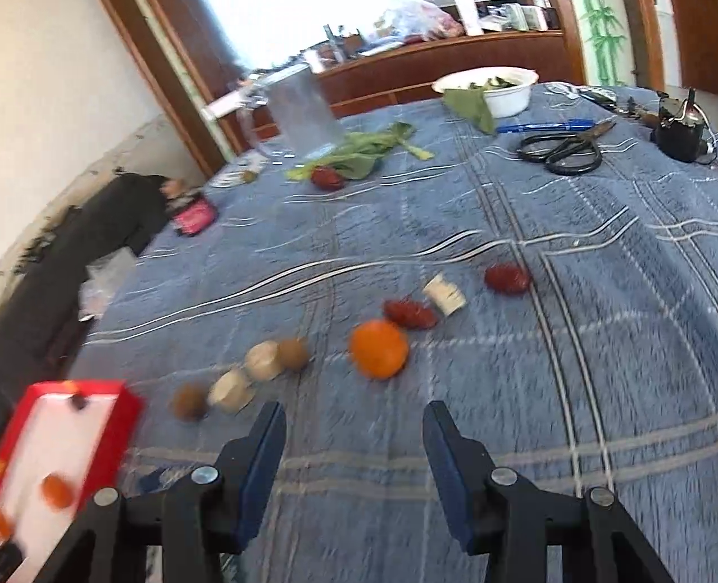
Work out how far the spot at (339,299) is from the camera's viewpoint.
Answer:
247 mm
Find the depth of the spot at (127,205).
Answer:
1084 mm
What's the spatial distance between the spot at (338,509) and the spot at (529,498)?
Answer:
110 mm
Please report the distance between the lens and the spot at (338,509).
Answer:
141 mm
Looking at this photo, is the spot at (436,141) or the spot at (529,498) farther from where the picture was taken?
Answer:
the spot at (436,141)
